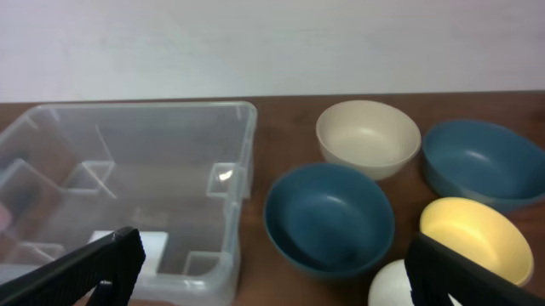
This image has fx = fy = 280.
Must the end effector translate rightward to align with the blue bowl at column 328, row 209? Yes or no? Yes.
How far in front of the tool tip does the blue bowl at column 328, row 209 sit along the tool axis, ignoring sideways offset? In inches, please. Approx. 11.2 in.
Work out how far left or right the yellow cup at column 461, row 222 is from the claw. In inches, please. Right by 10.6 in.
how far forward must the claw go to be level with the yellow cup at column 461, row 222
In inches, please. Approx. 9.5 in.
